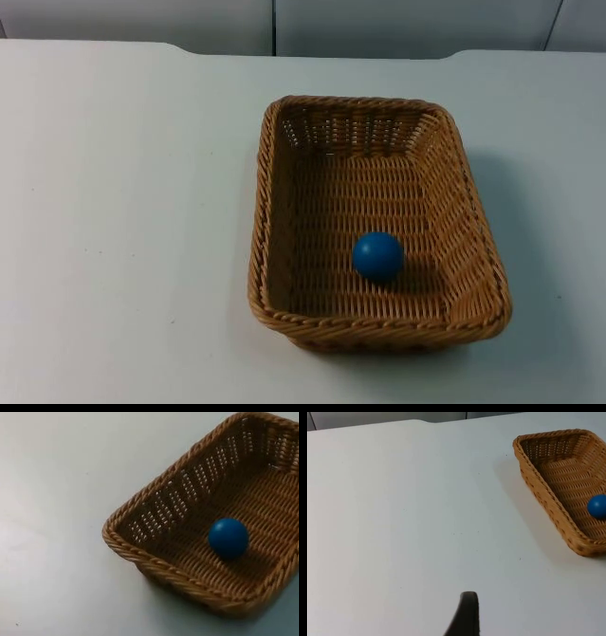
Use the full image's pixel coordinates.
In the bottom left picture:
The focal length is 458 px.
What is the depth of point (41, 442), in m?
0.649
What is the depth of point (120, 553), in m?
0.443
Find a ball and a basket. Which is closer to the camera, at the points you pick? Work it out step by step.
Ball: pixel (228, 537), depth ≈ 48.0 cm
Basket: pixel (180, 577), depth ≈ 42.3 cm
Compare the depths: 42.3 < 48.0
Closer to the camera: basket
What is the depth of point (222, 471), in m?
0.594
